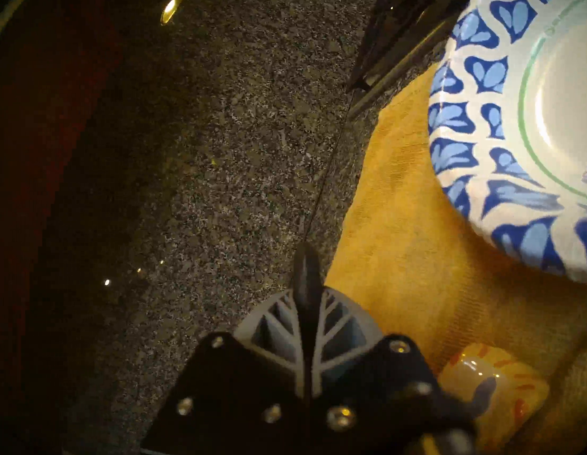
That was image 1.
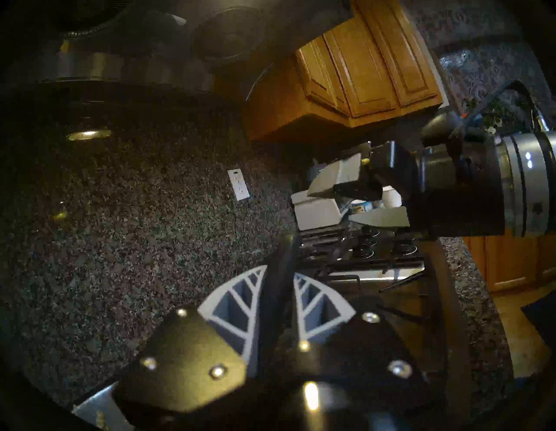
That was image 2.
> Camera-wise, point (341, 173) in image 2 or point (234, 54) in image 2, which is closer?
point (341, 173) in image 2
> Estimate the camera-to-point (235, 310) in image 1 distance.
approx. 46.2 cm
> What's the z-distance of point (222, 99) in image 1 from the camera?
approx. 46.8 cm
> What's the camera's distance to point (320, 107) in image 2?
approx. 82.7 cm
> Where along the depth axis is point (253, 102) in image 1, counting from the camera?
approx. 48.0 cm
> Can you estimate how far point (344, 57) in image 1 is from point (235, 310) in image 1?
approx. 56.5 cm
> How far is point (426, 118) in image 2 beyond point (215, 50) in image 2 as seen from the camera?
approx. 99.9 cm
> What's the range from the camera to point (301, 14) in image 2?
approx. 48.3 cm
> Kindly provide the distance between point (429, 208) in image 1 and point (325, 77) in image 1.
approx. 46.0 cm
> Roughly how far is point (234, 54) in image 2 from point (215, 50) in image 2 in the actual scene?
approx. 6.9 cm
